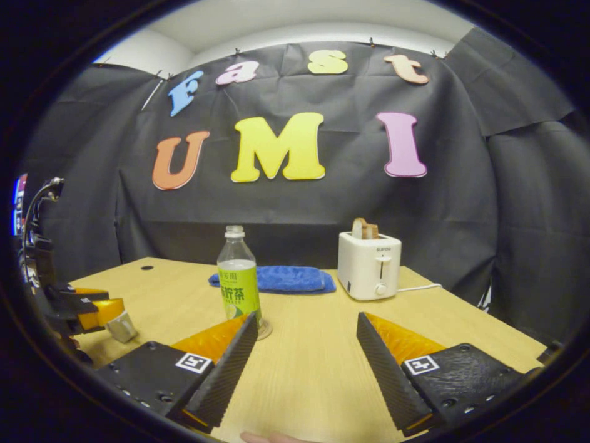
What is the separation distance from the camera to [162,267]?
0.667 meters

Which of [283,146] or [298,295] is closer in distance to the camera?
[298,295]

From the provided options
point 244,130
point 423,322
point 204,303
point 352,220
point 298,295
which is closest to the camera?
point 423,322

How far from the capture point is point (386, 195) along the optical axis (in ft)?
2.033

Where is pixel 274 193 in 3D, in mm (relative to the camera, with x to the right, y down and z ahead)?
(-72, -113, 703)

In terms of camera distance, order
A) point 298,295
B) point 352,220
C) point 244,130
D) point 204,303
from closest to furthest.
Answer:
point 204,303 → point 298,295 → point 352,220 → point 244,130

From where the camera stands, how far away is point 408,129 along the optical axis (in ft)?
1.890

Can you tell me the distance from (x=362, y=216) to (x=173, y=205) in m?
0.791

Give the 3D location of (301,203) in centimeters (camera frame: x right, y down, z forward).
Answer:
(2.1, -6.8, 68.4)

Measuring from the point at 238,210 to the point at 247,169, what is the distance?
18.0 centimetres

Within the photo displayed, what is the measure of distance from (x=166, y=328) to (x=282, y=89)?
1.018m

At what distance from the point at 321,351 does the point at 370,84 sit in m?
1.032

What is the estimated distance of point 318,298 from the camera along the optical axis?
18.03 inches

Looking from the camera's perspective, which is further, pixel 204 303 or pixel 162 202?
pixel 162 202

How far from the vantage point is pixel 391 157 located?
600 mm

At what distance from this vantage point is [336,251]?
2.206 feet

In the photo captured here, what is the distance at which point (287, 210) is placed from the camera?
2.270 feet

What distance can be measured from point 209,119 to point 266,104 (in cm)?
29.6

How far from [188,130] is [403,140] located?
38.51 inches

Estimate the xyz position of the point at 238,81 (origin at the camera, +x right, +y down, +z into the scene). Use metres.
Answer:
(-0.313, -0.816, 0.764)

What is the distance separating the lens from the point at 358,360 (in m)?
0.215

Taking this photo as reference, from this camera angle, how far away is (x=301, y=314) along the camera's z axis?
1.239ft

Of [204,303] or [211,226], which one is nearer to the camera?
[204,303]
